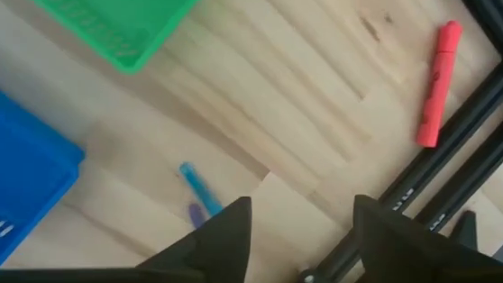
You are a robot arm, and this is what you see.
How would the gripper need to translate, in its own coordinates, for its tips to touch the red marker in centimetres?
15.0 centimetres to the right / 2.3 centimetres up / 20.4 centimetres forward
